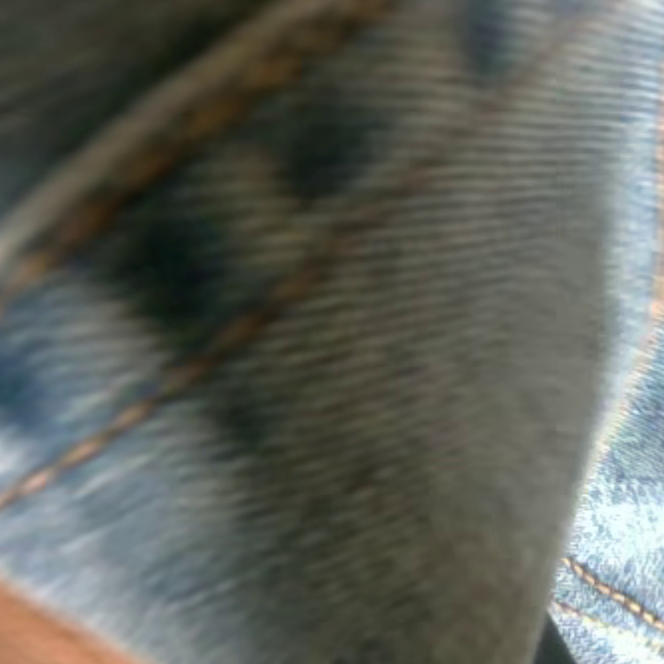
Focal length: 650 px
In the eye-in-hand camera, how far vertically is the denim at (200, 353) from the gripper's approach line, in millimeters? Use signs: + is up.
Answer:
36
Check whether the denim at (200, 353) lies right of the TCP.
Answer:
no
